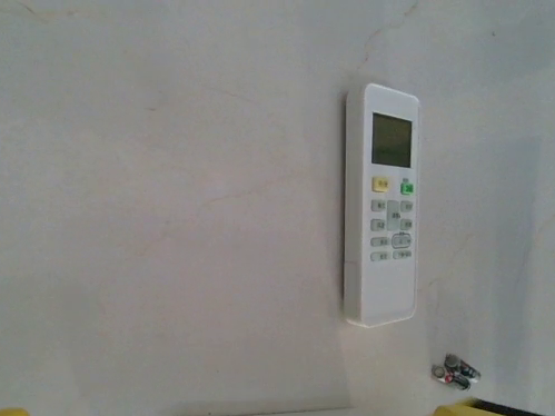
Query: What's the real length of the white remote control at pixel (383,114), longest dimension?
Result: About 129 mm, I think.
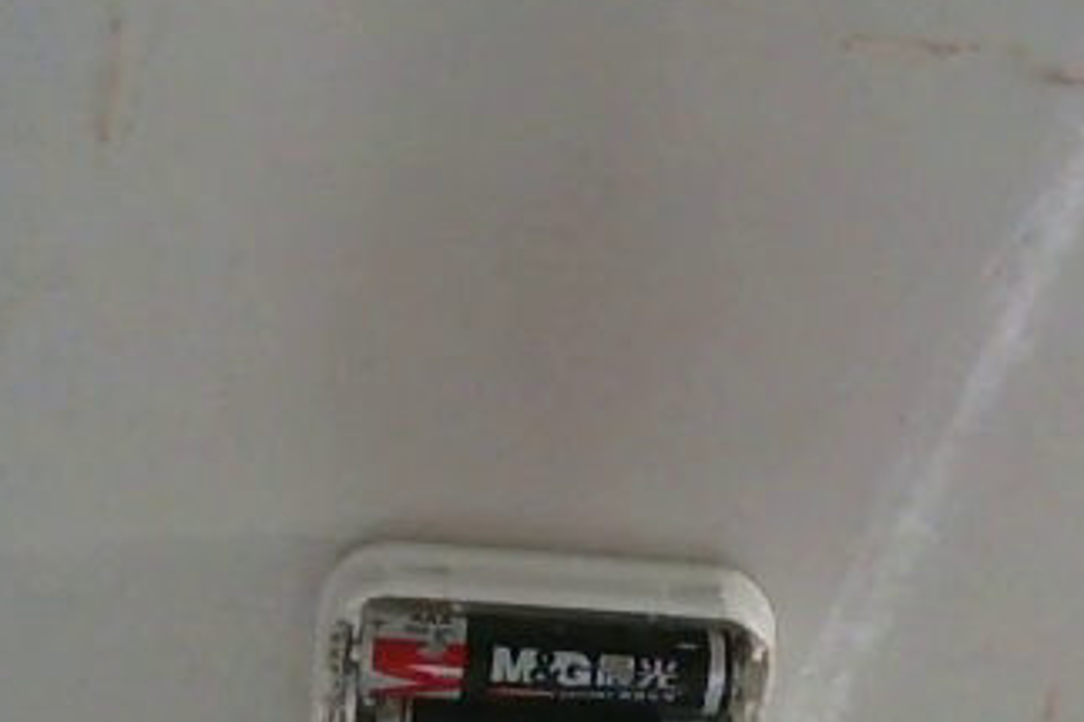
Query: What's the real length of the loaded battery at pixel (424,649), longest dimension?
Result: About 41 mm, I think.
